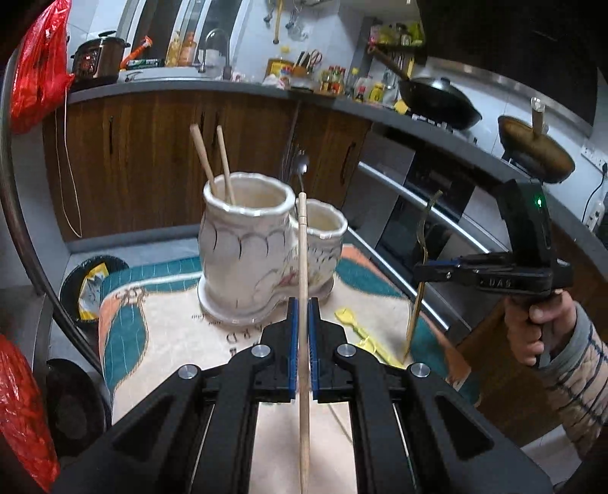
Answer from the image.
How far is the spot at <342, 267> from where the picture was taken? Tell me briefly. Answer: Depth: 39.9 cm.
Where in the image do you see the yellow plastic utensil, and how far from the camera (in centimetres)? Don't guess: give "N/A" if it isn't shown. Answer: <365, 338>, 28.2 cm
